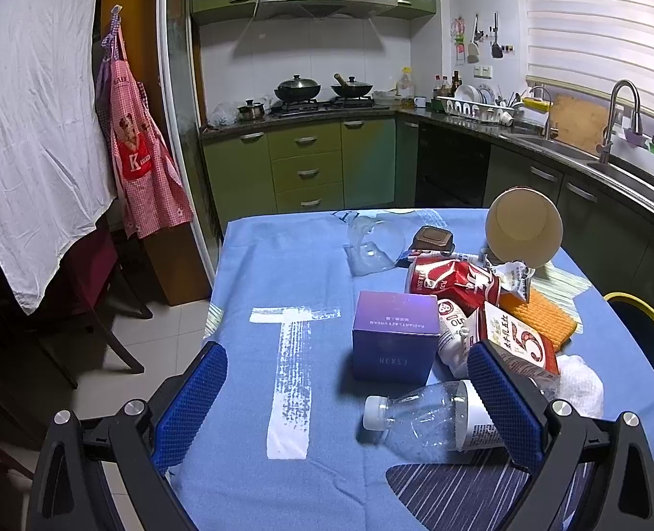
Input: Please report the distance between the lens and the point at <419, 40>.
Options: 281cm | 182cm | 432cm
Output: 182cm
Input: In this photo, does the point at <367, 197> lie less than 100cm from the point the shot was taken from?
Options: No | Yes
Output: No
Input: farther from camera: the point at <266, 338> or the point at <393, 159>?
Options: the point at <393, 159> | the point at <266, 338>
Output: the point at <393, 159>
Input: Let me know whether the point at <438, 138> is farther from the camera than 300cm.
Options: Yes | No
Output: No
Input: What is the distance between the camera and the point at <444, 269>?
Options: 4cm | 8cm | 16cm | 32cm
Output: 32cm
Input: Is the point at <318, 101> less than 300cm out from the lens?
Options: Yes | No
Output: Yes
